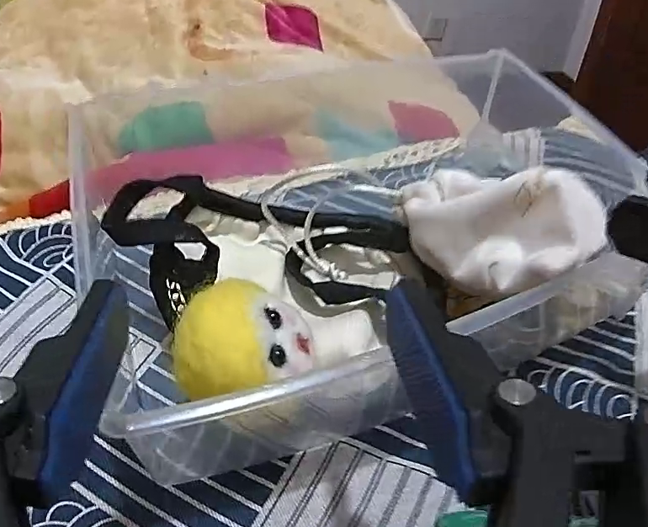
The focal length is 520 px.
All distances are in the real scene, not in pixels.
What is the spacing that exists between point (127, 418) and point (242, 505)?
3.09 inches

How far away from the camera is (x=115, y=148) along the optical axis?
0.744ft

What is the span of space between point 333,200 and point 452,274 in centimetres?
10.9

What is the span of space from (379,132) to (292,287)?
124 millimetres

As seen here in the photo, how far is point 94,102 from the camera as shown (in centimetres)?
20.9

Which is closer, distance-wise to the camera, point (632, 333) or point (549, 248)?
point (549, 248)

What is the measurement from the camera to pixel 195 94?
22.9 centimetres

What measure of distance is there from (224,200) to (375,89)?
113mm

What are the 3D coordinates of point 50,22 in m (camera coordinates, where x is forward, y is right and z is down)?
(0.560, -0.362, -0.310)

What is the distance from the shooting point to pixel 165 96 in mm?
223

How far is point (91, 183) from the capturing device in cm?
20.0

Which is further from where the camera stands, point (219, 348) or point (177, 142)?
point (177, 142)

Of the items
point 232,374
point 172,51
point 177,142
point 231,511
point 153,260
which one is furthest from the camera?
point 172,51

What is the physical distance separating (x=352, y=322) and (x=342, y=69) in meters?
0.133

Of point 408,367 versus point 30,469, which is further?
point 408,367

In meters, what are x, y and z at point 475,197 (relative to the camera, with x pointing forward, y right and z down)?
(0.200, 0.061, -0.024)

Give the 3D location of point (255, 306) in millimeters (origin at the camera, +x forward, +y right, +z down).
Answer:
(158, -21, 13)

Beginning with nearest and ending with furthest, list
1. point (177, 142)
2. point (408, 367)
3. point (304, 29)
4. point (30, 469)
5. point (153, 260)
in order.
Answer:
point (30, 469) → point (408, 367) → point (153, 260) → point (177, 142) → point (304, 29)

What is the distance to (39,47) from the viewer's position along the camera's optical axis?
543 millimetres

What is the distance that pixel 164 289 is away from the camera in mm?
194

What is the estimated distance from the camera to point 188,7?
630 millimetres

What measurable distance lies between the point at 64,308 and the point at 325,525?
0.152 metres

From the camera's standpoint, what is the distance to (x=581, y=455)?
0.244ft
